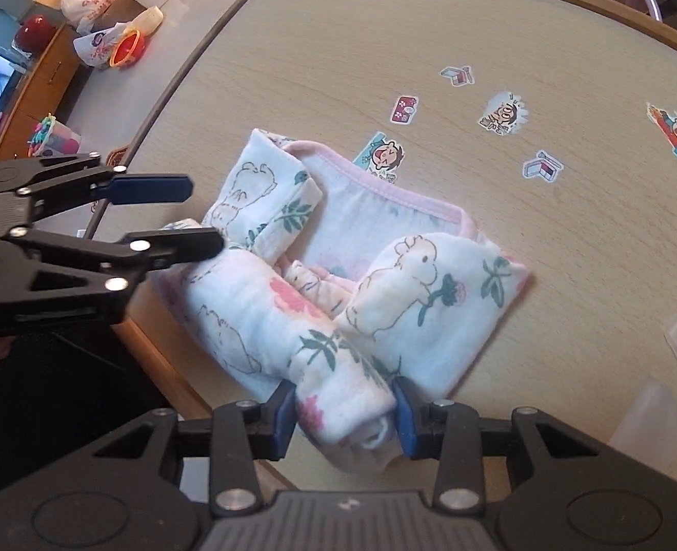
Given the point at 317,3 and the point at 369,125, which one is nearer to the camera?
the point at 369,125

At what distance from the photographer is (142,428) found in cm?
7.7

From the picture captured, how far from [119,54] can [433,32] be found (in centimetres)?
173.5

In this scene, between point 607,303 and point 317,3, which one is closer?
point 607,303

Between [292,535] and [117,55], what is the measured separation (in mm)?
1935

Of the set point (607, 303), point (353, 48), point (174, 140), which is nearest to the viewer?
point (607, 303)

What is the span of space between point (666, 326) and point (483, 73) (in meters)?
0.20

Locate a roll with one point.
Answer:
[270,332]

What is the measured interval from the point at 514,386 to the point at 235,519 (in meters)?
0.17

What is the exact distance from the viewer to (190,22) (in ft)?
4.09

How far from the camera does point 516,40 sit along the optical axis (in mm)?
216

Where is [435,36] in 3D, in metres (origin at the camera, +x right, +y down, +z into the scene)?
(0.072, -0.182, 0.242)

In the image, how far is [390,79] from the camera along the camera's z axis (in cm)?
24.8

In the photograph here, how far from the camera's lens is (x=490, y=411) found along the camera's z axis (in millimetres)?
178

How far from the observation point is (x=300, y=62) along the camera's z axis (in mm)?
285

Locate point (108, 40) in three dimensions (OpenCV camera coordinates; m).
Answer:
(-1.083, -1.121, 1.304)

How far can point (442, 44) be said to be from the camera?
239 mm

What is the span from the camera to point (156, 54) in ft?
4.20
